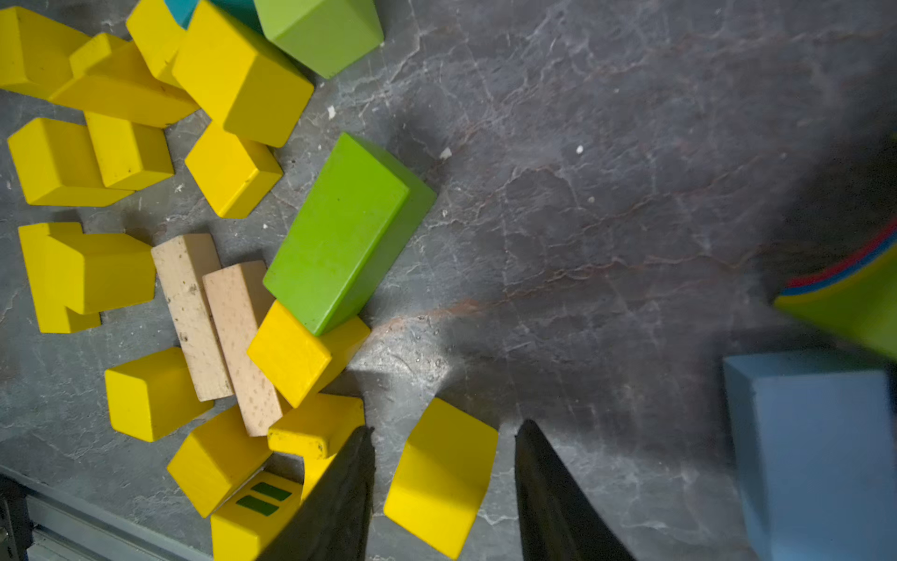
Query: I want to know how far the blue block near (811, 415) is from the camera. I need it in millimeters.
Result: From the lens, the blue block near (811, 415) is about 85 millimeters away.
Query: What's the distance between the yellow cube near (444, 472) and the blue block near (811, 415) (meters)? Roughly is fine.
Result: The estimated distance from the blue block near (811, 415) to the yellow cube near (444, 472) is 0.10 meters.
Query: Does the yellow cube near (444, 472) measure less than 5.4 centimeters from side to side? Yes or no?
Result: Yes
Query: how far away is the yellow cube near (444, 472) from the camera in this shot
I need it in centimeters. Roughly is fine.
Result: The yellow cube near (444, 472) appears at a camera distance of 10 centimeters.
